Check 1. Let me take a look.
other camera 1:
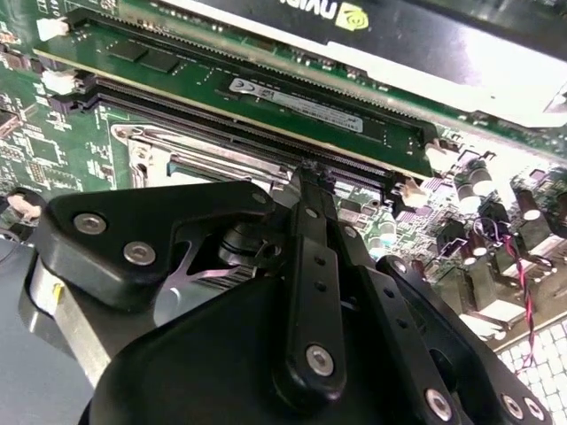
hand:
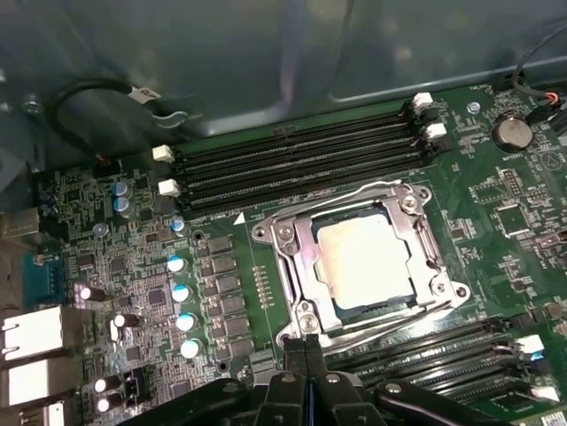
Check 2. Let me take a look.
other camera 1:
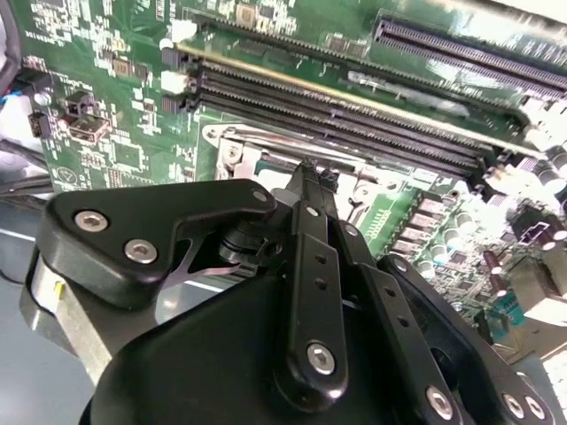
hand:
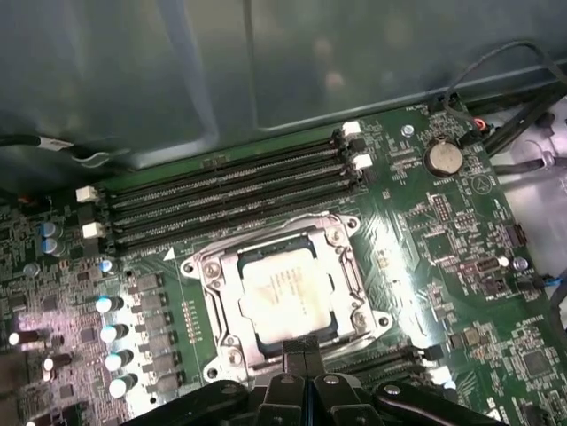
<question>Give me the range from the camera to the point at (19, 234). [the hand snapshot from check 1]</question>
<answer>159 mm or so.</answer>
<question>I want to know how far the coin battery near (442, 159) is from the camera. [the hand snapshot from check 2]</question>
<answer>It's 207 mm away.</answer>
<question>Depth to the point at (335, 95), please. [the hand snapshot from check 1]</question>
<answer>201 mm from the camera.</answer>
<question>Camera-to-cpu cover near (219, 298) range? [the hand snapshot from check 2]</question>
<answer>That's 185 mm.</answer>
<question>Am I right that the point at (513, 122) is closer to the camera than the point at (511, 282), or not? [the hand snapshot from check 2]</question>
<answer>No.</answer>
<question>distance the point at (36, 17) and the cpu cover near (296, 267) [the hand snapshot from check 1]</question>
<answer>roughly 143 mm</answer>
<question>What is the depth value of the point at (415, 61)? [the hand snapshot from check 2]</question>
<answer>About 178 mm from the camera.</answer>
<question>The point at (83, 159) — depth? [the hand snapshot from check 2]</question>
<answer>Roughly 177 mm from the viewpoint.</answer>
